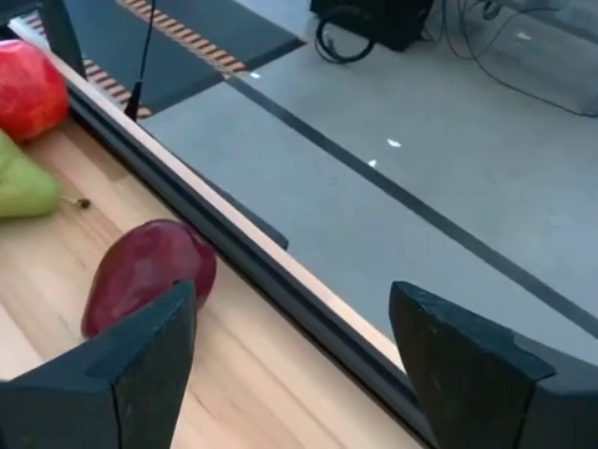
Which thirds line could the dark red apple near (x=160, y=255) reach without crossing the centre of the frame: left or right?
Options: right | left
left
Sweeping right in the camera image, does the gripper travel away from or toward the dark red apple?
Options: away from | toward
away from
